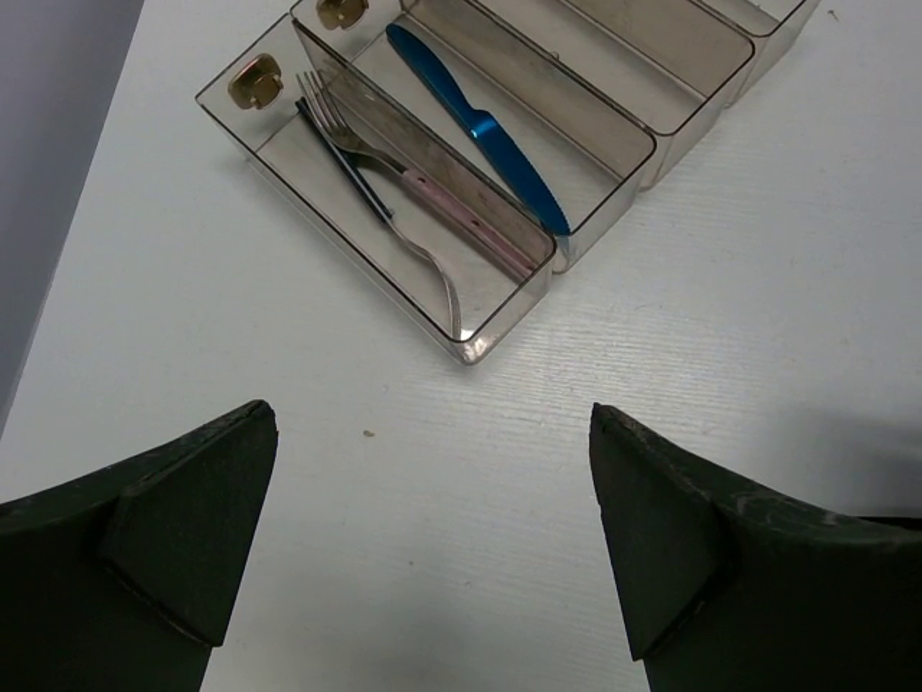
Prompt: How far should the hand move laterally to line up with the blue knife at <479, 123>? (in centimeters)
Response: right by 2

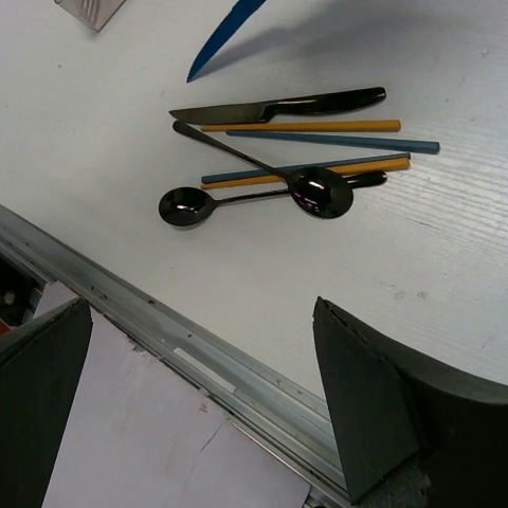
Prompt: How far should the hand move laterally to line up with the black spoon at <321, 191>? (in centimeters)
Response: right by 9

